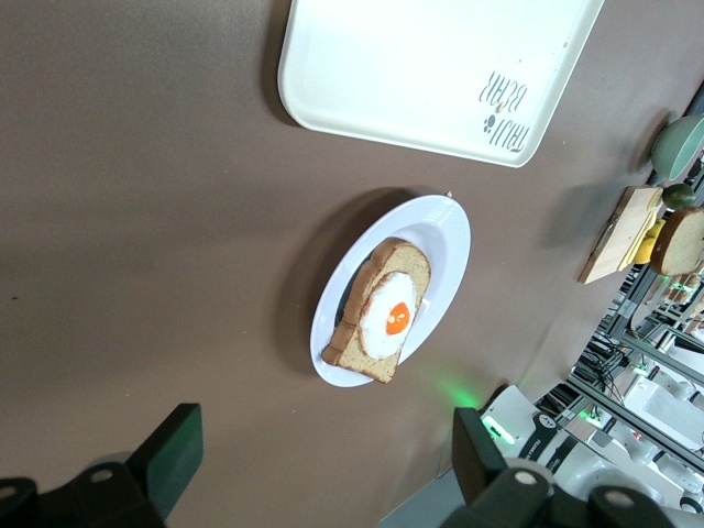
Compare the depth of the spot at (x=601, y=273) and the spot at (x=539, y=221). Which is farther? The spot at (x=601, y=273), I'd say.
What's the depth of the spot at (x=431, y=26) in this frame, in centimetres? Roughly 33.2 centimetres from the viewpoint.
Say which is nearer to the lens: the spot at (x=252, y=59) or the spot at (x=528, y=397). The spot at (x=252, y=59) is nearer.
Give the depth of the spot at (x=376, y=360) relative to the camera. (in centimetres) About 43.6 centimetres.
